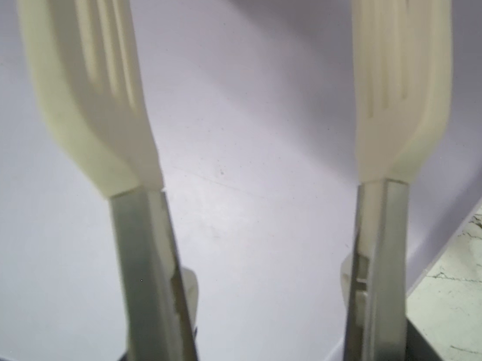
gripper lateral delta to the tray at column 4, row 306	0.172 metres to the left
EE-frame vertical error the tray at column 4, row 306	0.082 metres down
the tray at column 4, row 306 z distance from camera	0.182 metres
